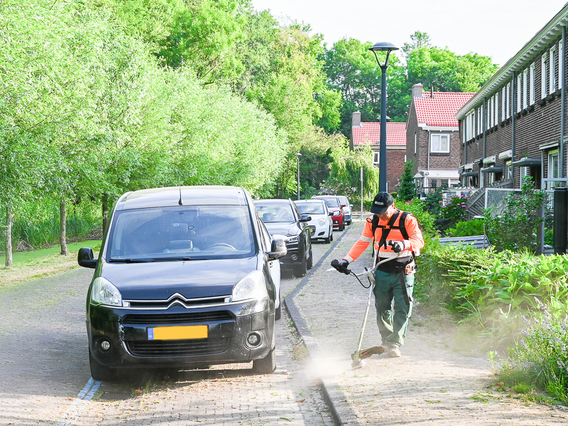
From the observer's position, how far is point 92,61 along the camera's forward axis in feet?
61.8

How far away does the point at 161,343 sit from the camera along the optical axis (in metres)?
6.07

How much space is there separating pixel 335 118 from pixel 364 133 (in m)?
6.35

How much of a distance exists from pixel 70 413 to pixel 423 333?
13.6 feet

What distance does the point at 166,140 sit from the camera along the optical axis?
25389mm

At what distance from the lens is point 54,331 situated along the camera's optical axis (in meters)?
9.08

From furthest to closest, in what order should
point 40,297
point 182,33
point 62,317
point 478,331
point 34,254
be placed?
point 182,33 > point 34,254 > point 40,297 > point 62,317 > point 478,331

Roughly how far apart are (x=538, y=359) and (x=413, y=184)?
70.6ft

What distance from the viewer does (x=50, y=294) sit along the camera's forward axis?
12763 millimetres

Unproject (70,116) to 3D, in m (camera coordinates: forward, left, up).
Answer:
(15.97, 4.82, 2.18)

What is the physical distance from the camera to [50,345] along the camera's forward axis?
8.23 m

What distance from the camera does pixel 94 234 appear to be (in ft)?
105

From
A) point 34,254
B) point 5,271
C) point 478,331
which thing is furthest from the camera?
point 34,254

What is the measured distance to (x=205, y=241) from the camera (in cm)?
705

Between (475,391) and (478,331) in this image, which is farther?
(478,331)

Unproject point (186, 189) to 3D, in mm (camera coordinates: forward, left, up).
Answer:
(8110, 1122, 272)

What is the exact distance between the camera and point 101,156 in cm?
1967

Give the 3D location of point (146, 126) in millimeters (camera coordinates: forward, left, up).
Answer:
(23488, 4567, 2861)

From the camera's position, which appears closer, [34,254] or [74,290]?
[74,290]

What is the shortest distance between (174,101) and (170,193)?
20.7m

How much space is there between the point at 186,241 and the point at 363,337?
2.29m

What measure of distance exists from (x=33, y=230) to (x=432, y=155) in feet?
125

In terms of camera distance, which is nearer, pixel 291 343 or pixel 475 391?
pixel 475 391
